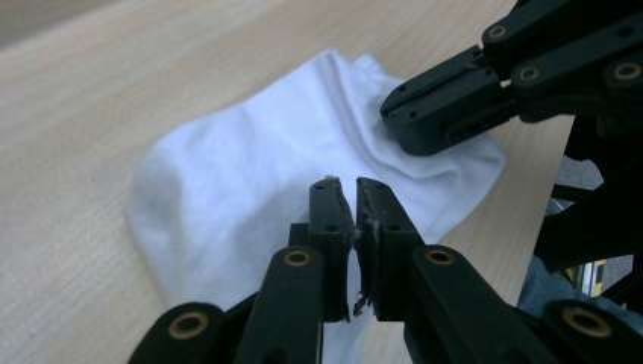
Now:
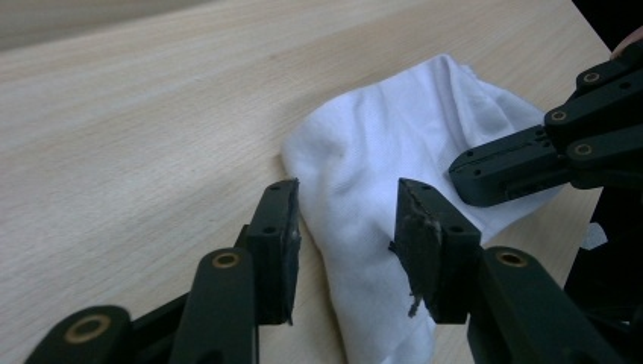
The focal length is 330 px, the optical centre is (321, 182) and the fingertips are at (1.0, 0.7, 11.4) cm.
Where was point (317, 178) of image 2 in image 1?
[170, 243]
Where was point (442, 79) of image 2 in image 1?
[332, 81]
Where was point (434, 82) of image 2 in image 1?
[325, 86]
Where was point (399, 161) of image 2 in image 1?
[278, 201]
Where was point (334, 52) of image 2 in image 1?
[203, 69]
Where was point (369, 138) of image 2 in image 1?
[226, 175]
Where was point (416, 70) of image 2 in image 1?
[297, 76]
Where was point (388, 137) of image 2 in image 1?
[258, 169]
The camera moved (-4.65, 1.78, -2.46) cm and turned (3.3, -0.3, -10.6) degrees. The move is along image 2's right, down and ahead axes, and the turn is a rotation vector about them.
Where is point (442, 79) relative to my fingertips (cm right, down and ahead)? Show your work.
Same point in image 1: (332, 81)
Lens distortion: small
Corrected for the turn = (332, 81) rotated by (-3.3, 0.3, 10.6) degrees = (350, 105)
Parallax in x = 350 - 442 = -92 px
Pixels from centre = 350 - 321 = 29 px
Depth = (focal length * move right - pixels from centre * move ahead) / parallax = (330 * (-4.65) - 29 * (-2.46)) / (-92) = (-1534.5 - (-71.34)) / (-92) = -1463.16 / (-92) = 15.9 cm
Right of the camera = (x - centre x) * depth / focal length = (442 - 321) * 15.9 / 330 = 5.8 cm
Down from the camera = (y - centre y) * depth / focal length = (79 - 182) * 15.9 / 330 = -5.0 cm
From the fingertips = (right, down, depth) - fingertips = (5.8, -5.0, 15.9) - (1.0, 0.7, 11.4) = (4.8, -5.7, 4.5) cm
Would closing now pinch that exact spot? no
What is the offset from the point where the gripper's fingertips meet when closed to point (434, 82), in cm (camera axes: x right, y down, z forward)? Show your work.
Same point in image 1: (325, 86)
Lens distortion: small
Corrected for the turn = (325, 86) rotated by (-3.3, 0.3, 10.6) degrees = (342, 109)
Parallax in x = 342 - 434 = -92 px
Pixels from centre = 342 - 321 = 21 px
Depth = (focal length * move right - pixels from centre * move ahead) / parallax = (330 * (-4.65) - 21 * (-2.46)) / (-92) = (-1534.5 - (-51.66)) / (-92) = -1482.84 / (-92) = 16.1 cm
Right of the camera = (x - centre x) * depth / focal length = (434 - 321) * 16.1 / 330 = 5.5 cm
Down from the camera = (y - centre y) * depth / focal length = (82 - 182) * 16.1 / 330 = -4.9 cm
From the fingertips = (right, down, depth) - fingertips = (5.5, -4.9, 16.1) - (1.0, 0.7, 11.4) = (4.5, -5.6, 4.7) cm
Would closing now pinch that exact spot? no
